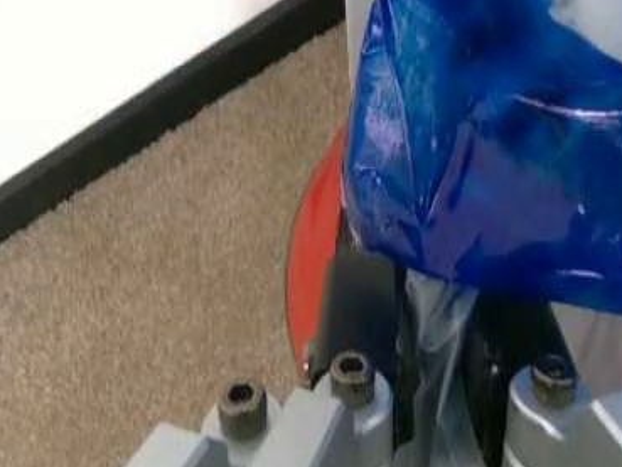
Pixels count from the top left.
The estimated depth of the spot at pixel (x=155, y=236) from the camera is 53.0 cm.
Measured from the camera, the spot at pixel (x=42, y=145) is 51.5 cm away.
In this image, the depth of the spot at pixel (x=186, y=9) is roughly 47.0 cm.
Along the camera's viewing axis, the spot at pixel (x=41, y=66) is 46.5 cm out.
The estimated depth of the spot at pixel (x=294, y=130) from the camera is 51.8 cm.
Measured from the camera, the spot at pixel (x=302, y=73) is 52.8 cm away.
In this image, the depth of the spot at pixel (x=105, y=435) is roughly 49.8 cm.
A string stretched from the spot at pixel (x=41, y=66) to the spot at pixel (x=302, y=73) would measure 21.8 cm.
